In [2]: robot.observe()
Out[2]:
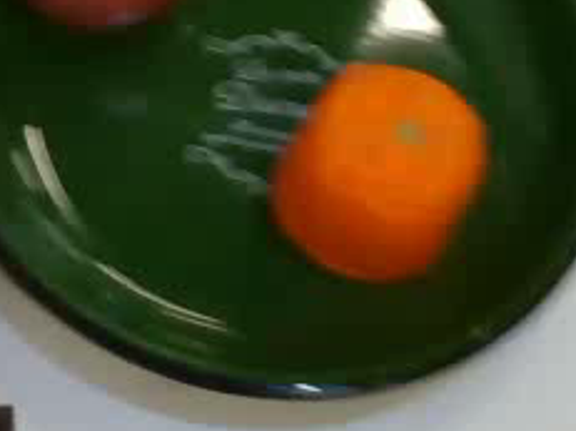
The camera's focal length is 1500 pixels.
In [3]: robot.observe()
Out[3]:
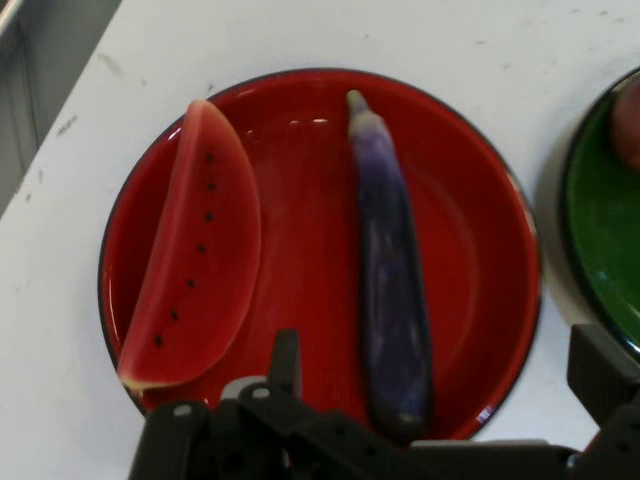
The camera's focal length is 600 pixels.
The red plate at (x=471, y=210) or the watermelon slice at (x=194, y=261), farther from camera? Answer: The red plate
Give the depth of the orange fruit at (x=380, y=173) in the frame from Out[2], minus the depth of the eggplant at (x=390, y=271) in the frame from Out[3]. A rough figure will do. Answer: 0.12 metres
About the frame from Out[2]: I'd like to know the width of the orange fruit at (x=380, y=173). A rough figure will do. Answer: About 0.06 metres
